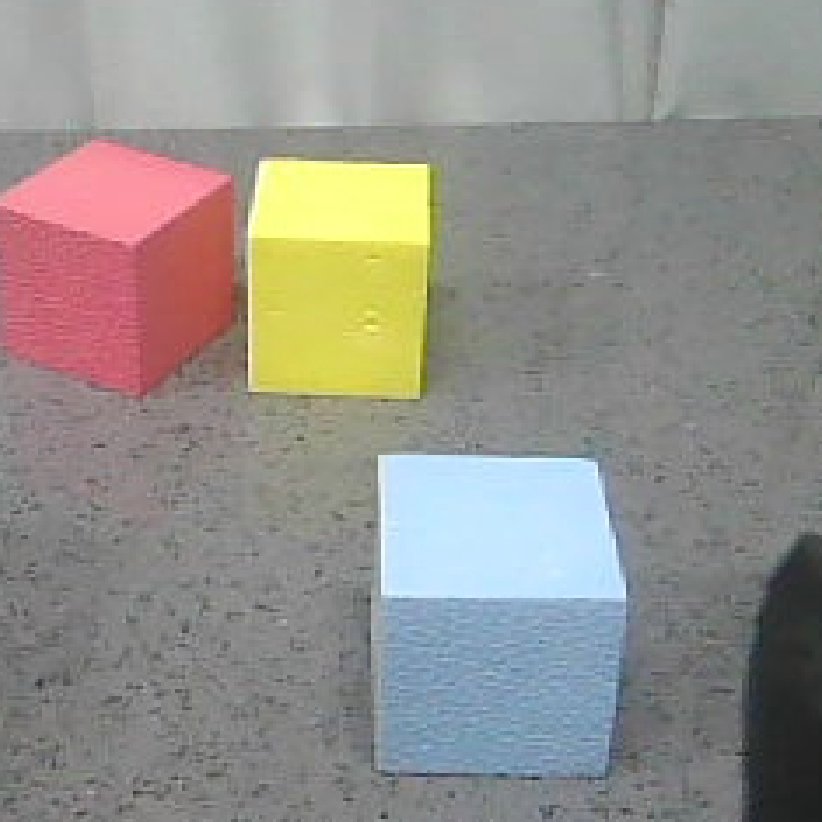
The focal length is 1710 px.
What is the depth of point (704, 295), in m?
0.656
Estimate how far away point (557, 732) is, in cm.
43.3
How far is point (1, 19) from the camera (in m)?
0.751
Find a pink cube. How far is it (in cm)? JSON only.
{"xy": [117, 243], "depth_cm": 55.9}
